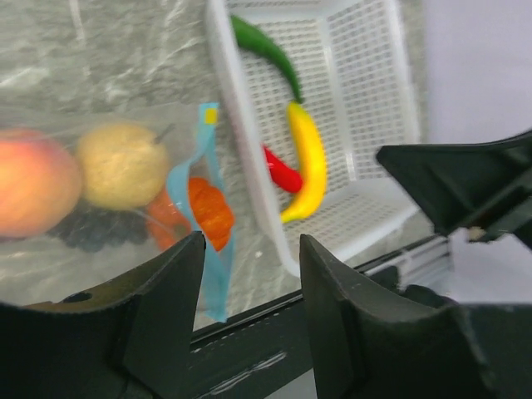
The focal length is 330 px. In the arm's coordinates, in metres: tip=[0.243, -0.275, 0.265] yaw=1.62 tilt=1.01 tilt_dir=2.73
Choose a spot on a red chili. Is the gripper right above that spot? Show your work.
Red chili: at (287, 178)
Going straight down, the gripper lands at: (128, 213)
Offset right in the image: about 0.185 m
Offset up in the image: about 0.044 m
Image right, in the arm's axes = (cos(yaw), sin(yaw)) = (cos(1.62), sin(1.62)) = (-0.049, 0.999)
Image up, in the arm's axes = (-sin(yaw), cos(yaw)) = (-0.999, -0.049)
Move = offset right * image right + offset up * image up = 0.185 * (-0.049, 0.999) + 0.044 * (-0.999, -0.049) = (-0.053, 0.183) m
Goal = tip + move = (0.243, -0.275) + (-0.053, 0.183) = (0.190, -0.092) m
Distance to move = sqrt((-0.053)^2 + 0.183^2) = 0.191 m
Lined up (within 0.02 m)? 0.191 >= 0.02, so no
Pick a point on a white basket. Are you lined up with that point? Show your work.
White basket: at (344, 49)
Going straight down, the gripper lands at: (128, 213)
Offset right in the image: about 0.282 m
Offset up in the image: about 0.233 m
Image right, in the arm's axes = (cos(yaw), sin(yaw)) = (cos(1.62), sin(1.62)) = (-0.049, 0.999)
Image up, in the arm's axes = (-sin(yaw), cos(yaw)) = (-0.999, -0.049)
Move = offset right * image right + offset up * image up = 0.282 * (-0.049, 0.999) + 0.233 * (-0.999, -0.049) = (-0.247, 0.270) m
Goal = tip + move = (0.243, -0.275) + (-0.247, 0.270) = (-0.004, -0.005) m
Distance to move = sqrt((-0.247)^2 + 0.270^2) = 0.366 m
Lined up (within 0.02 m)? 0.366 >= 0.02, so no
